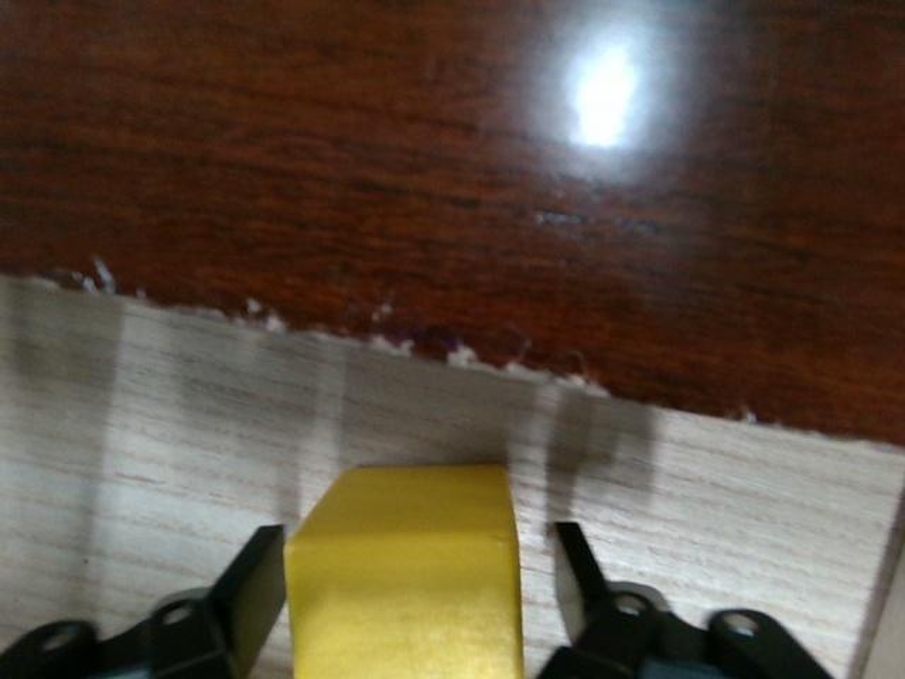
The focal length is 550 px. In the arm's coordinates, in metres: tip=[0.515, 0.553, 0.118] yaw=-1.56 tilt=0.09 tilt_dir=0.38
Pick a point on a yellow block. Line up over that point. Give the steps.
Yellow block: at (402, 566)
Going straight down, the gripper lands at: (420, 540)
Gap right in the picture: about 0.001 m
Gap up in the picture: about 0.016 m (measured parallel to the ground, though from here the point appears below the landing spot)
Picture right, in the arm's axes = (cos(yaw), sin(yaw)) = (cos(-1.56), sin(-1.56)) = (0.011, -1.000)
Picture up, in the arm's axes = (-sin(yaw), cos(yaw)) = (1.000, 0.011)
Move = gap right * picture right + gap up * picture up = 0.001 * (0.011, -1.000) + 0.016 * (1.000, 0.011) = (0.016, -0.001) m
New position = tip + move = (0.515, 0.553) + (0.016, -0.001) = (0.531, 0.552) m
Distance to move = sqrt(0.016^2 + (-0.001)^2) = 0.016 m
Lined up already (within 0.02 m)? 0.016 < 0.02, so yes
